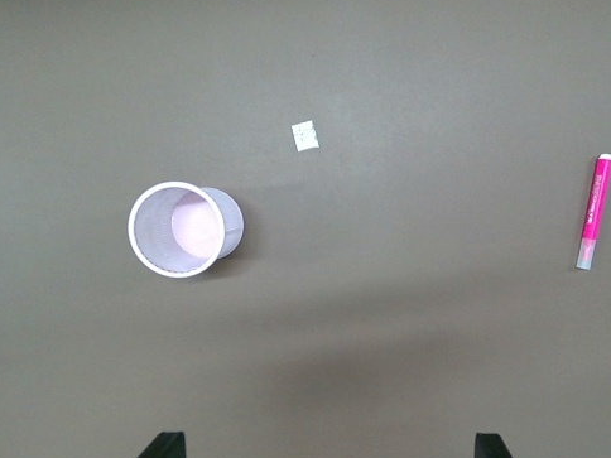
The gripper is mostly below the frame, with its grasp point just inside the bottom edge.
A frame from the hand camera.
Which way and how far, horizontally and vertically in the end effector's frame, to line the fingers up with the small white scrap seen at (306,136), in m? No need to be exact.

The gripper should go 0.05 m to the left and 0.16 m up.

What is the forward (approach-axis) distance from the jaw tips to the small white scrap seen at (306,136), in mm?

About 390 mm.

